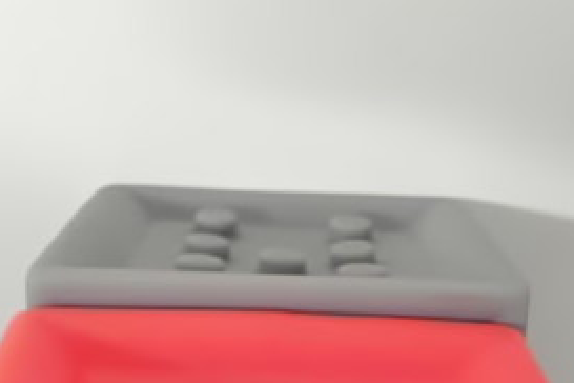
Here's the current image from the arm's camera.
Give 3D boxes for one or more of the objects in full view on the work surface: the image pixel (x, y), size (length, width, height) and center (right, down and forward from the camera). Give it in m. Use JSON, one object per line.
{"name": "gray soft block", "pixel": [129, 245], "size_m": [0.055, 0.006, 0.054], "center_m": [0.000, 0.007, 0.139]}

